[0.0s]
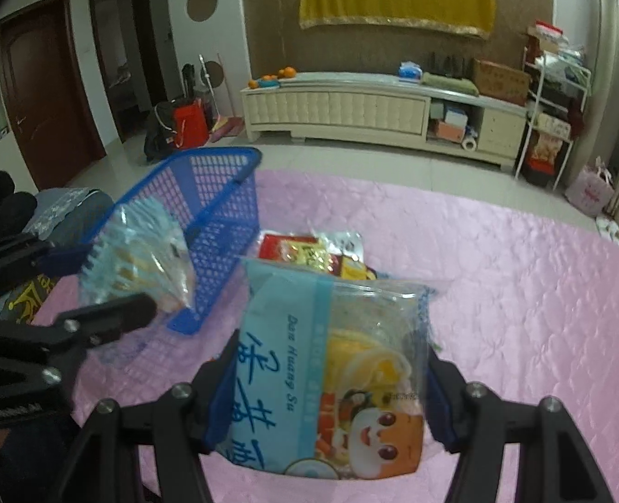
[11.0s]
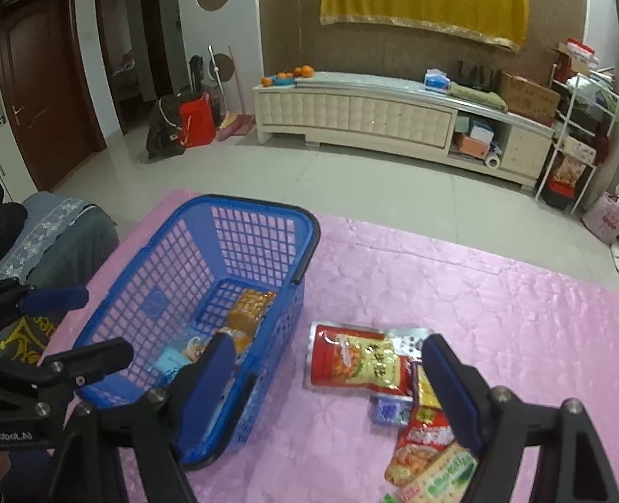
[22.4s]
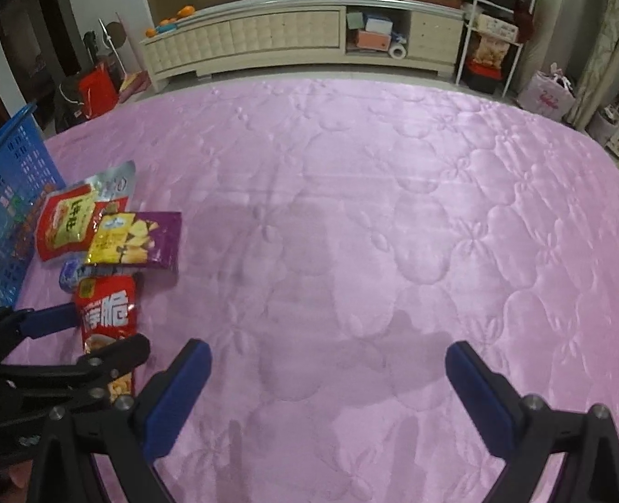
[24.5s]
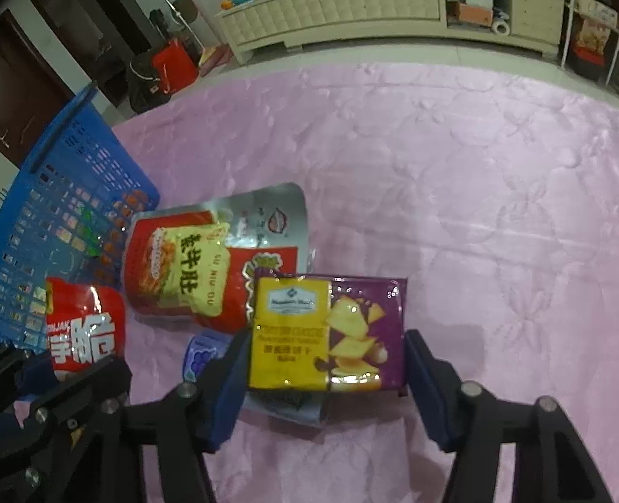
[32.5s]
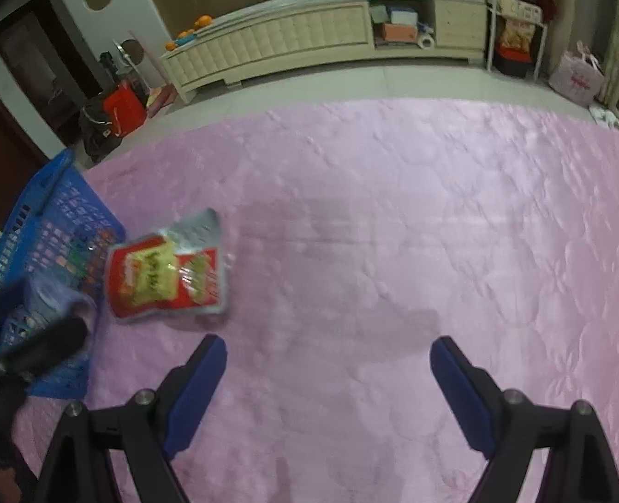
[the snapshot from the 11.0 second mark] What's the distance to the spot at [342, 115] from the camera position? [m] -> It's roughly 1.407 m from the lens.
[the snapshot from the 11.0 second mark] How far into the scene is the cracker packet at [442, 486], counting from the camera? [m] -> Its depth is about 0.180 m.
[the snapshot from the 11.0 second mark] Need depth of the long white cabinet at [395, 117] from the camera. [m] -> About 1.317 m from the camera.
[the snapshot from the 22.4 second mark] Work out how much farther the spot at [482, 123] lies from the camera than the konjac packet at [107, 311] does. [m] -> Approximately 0.097 m.
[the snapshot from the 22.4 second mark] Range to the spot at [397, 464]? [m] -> 0.109 m from the camera.
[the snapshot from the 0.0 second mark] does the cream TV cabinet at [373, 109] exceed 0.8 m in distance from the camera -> yep
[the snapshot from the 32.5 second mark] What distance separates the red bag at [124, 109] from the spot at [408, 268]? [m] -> I'd say 2.037 m.
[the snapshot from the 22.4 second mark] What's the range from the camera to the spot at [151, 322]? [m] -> The camera is 0.161 m from the spot at [151, 322].
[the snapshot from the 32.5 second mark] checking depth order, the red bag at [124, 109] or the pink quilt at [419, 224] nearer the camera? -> The pink quilt is nearer the lens.
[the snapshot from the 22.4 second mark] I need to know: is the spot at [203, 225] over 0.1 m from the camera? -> yep
